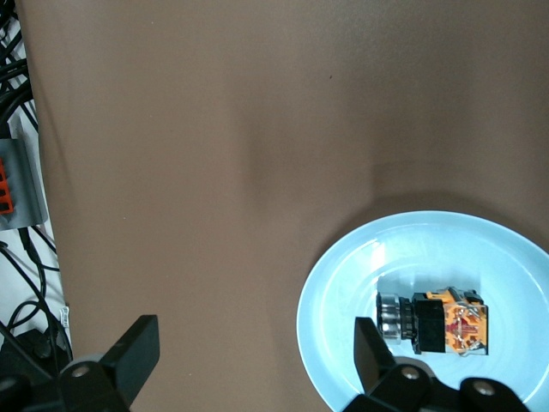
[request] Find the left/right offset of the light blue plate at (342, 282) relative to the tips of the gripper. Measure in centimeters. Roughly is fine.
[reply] Right 6 centimeters.
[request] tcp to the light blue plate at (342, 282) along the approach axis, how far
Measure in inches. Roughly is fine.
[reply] 4 inches.
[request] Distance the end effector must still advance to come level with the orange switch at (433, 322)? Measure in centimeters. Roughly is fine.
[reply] 5 centimeters.
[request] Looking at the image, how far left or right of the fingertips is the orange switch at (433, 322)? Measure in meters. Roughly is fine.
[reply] Right 0.11 meters.
